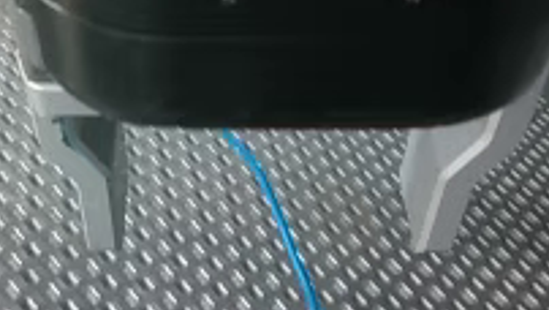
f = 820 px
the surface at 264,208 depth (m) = 0.514
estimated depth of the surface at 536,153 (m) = 0.667
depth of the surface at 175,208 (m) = 0.490
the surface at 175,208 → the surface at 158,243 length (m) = 0.035
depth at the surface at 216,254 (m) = 0.466
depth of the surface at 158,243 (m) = 0.460
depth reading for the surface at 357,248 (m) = 0.505
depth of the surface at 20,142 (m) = 0.503
